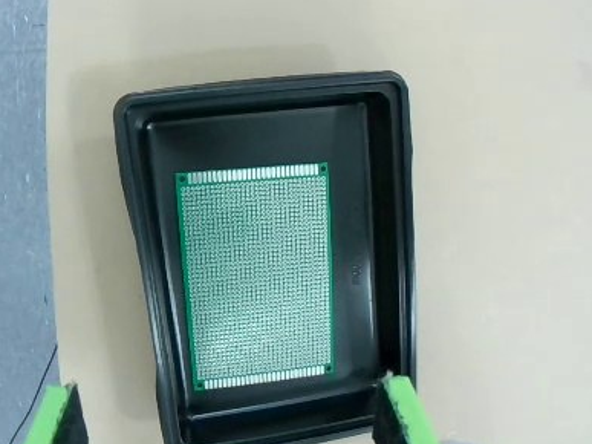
how far is point (72, 215) from point (104, 17) in real life
Report lengths in cm. -> 10.1 cm
With the board at (254, 277) as zero, what's the depth of point (452, 355) (cm)? -> 4.5 cm
In three-dimensional space, how far apart are point (103, 230) and the board at (254, 277) (cm)? -> 8.2 cm
What's the range from the camera to point (179, 383) (cm)? -> 27.6 cm
